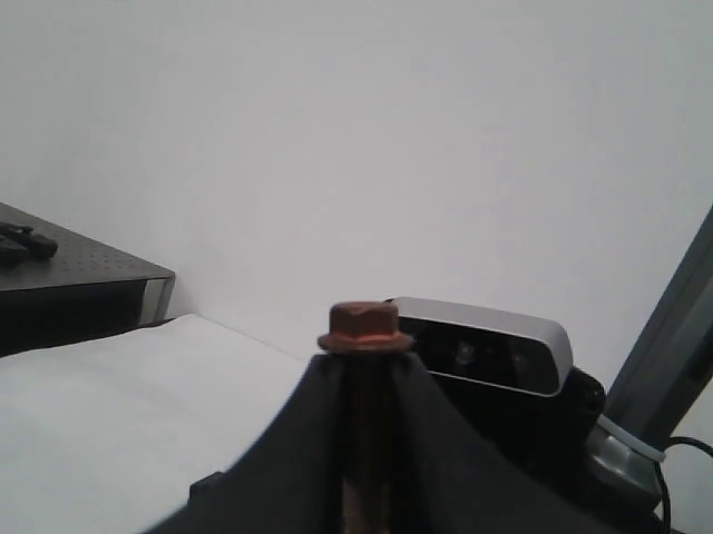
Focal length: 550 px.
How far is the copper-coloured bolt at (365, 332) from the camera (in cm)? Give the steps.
True span ≈ 1.0 cm
Edges: (365, 302), (365, 353)
Span in the image = 353 − 302 = 51 px
Distance from the camera = focal length × true span / span in the image = 550 × 1.0 / 51 = 10.8 cm
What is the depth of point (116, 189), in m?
0.92
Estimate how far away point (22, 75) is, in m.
0.97
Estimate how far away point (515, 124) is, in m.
0.72
